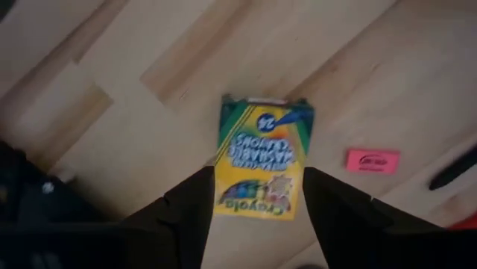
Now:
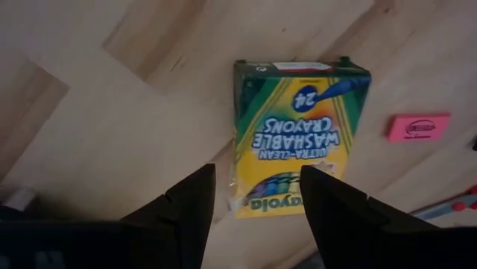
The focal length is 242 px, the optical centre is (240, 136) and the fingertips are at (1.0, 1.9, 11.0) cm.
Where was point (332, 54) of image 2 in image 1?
[296, 96]
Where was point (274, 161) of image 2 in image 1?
[244, 169]
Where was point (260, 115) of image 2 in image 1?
[233, 131]
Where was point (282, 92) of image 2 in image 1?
[248, 115]
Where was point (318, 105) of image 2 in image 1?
[276, 129]
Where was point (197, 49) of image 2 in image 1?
[198, 85]
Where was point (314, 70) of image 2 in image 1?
[273, 103]
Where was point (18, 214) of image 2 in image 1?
[62, 185]
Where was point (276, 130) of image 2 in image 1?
[245, 144]
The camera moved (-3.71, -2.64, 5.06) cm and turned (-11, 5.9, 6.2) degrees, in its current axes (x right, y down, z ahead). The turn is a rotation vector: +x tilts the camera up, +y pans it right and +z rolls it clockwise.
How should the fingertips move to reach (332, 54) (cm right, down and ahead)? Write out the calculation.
Match in image 1: (296, 96)
Lens distortion: small
Without the rotation = (296, 96) rotated by (11, -5.9, -6.2) degrees = (265, 43)
Shift in x = 265 - 332 = -67 px
Pixels from centre = 265 - 240 = 25 px
Depth = (focal length · move right - pixels from centre · move ahead) / shift = (242 · (-3.71) - 25 · 5.06) / (-67) = (-897.82 - 126.5) / (-67) = -1024.32 / (-67) = 15.3 cm
Right of the camera = (x - centre x) · depth / focal length = (332 - 240) · 15.3 / 242 = 5.8 cm
Down from the camera = (y - centre y) · depth / focal length = (54 - 136) · 15.3 / 242 = -5.2 cm
Offset = (right, down, depth) - fingertips = (5.8, -5.2, 15.3) - (1.0, 1.9, 11.0) = (4.8, -7.1, 4.3) cm
Between the fingers? no
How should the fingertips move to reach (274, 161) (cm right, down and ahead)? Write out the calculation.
Match in image 1: (244, 169)
Lens distortion: small
Without the rotation = (244, 169) rotated by (11, -5.9, -6.2) degrees = (220, 123)
Shift in x = 220 - 274 = -54 px
Pixels from centre = 220 - 240 = -20 px
Depth = (focal length · move right - pixels from centre · move ahead) / shift = (242 · (-3.71) - (-20) · 5.06) / (-54) = (-897.82 - (-101.2)) / (-54) = -796.62 / (-54) = 14.8 cm
Right of the camera = (x - centre x) · depth / focal length = (274 - 240) · 14.8 / 242 = 2.1 cm
Down from the camera = (y - centre y) · depth / focal length = (161 - 136) · 14.8 / 242 = 1.5 cm
Offset = (right, down, depth) - fingertips = (2.1, 1.5, 14.8) - (1.0, 1.9, 11.0) = (1.1, -0.4, 3.8) cm
Between the fingers? no
